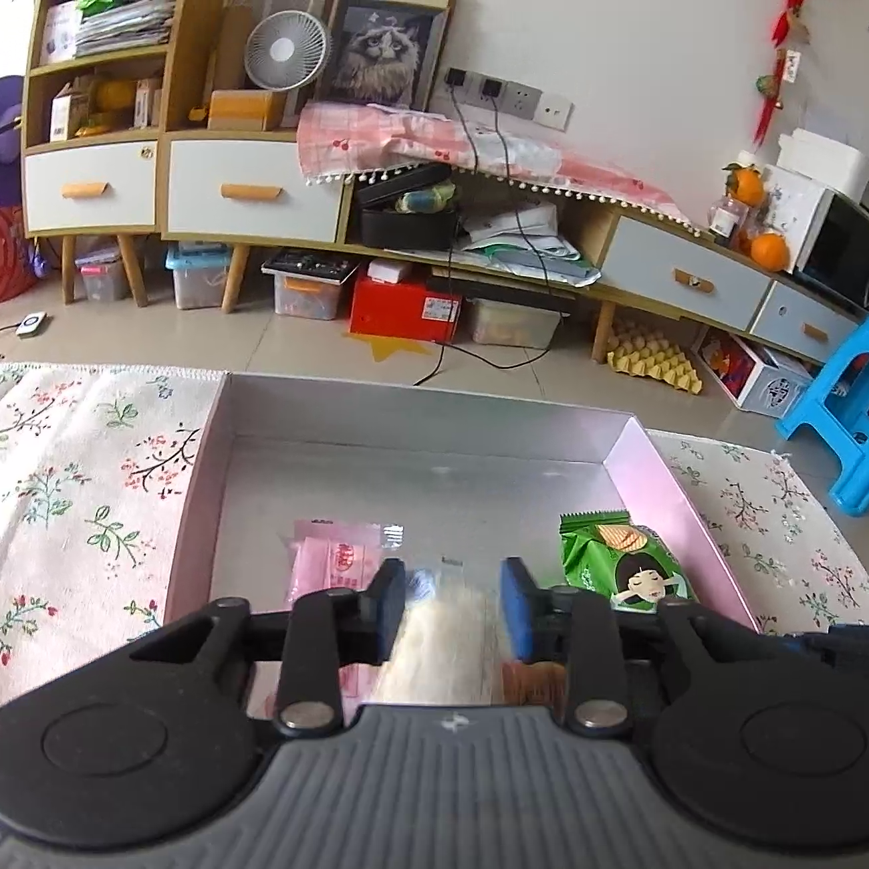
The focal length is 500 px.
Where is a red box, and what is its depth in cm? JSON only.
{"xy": [404, 308], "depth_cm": 101.5}
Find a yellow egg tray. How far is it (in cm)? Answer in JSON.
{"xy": [654, 358], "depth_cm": 123.0}
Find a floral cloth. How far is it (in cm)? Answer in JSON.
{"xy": [49, 482], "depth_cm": 20.6}
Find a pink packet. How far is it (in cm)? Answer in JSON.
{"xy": [330, 565], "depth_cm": 19.3}
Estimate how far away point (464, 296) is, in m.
1.027
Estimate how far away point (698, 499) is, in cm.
33.8
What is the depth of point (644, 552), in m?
0.220
